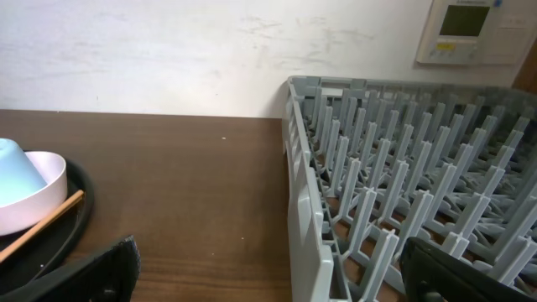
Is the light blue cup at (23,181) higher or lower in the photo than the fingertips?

higher

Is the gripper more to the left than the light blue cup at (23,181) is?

no

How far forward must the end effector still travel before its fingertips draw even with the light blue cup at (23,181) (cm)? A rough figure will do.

19 cm

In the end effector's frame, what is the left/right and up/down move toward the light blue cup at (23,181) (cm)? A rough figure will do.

left 28 cm; down 9 cm

